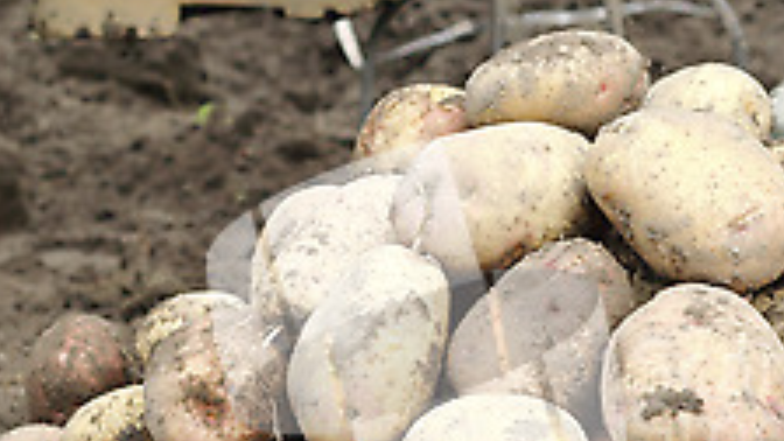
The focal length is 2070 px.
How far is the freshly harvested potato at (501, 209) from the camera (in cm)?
244.0
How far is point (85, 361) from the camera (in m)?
2.699
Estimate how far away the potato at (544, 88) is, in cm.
258.2
